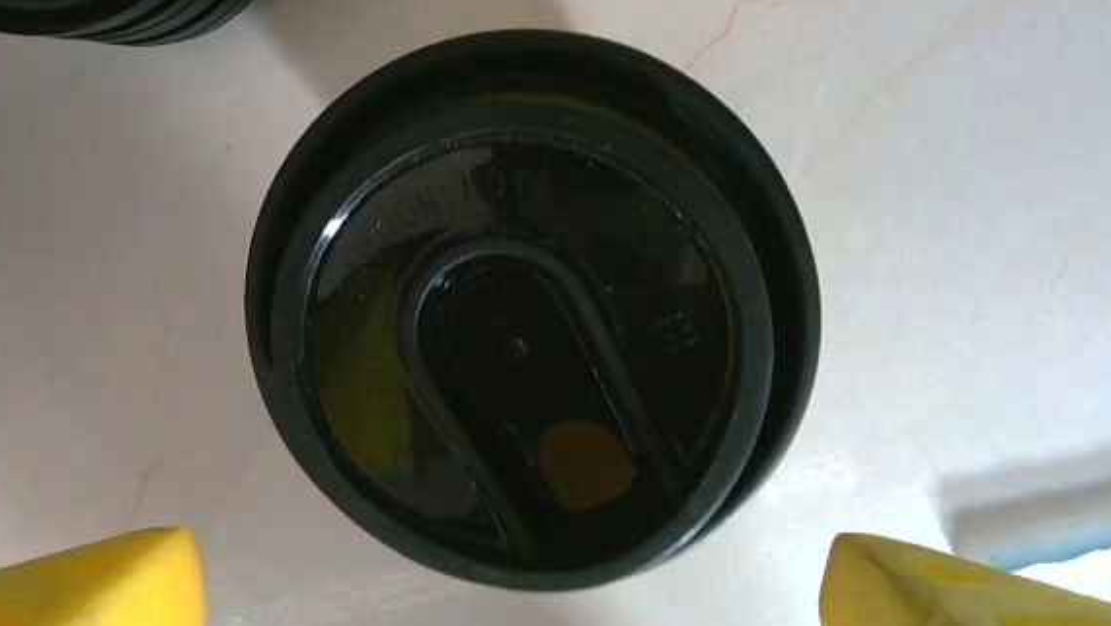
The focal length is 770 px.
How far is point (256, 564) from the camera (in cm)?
26.3
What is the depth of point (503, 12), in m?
0.211
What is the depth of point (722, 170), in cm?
10.9
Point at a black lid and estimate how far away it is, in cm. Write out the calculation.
Location: (531, 275)
Endpoints: (357, 88), (707, 527)
Span in pixels = √((707 − 357)² + (527 − 88)²) = 561 px
True span ≈ 8.4 cm
Distance = focal length × true span / span in pixels = 770 × 8.4 / 561 = 11.5 cm
